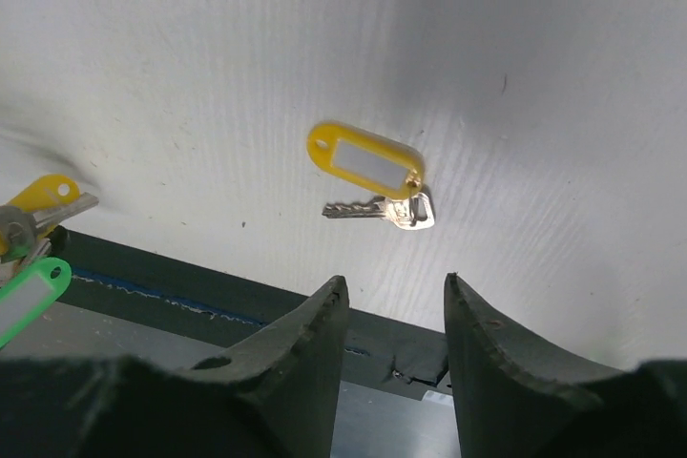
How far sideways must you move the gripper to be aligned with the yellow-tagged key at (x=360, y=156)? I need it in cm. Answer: 1.4 cm to the left
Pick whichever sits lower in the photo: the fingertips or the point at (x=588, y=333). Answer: The point at (x=588, y=333)
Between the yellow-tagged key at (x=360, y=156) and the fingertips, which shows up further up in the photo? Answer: The yellow-tagged key at (x=360, y=156)
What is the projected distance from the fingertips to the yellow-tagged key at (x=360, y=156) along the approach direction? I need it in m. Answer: Around 0.045 m
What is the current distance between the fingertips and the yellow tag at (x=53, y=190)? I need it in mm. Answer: Around 180 mm
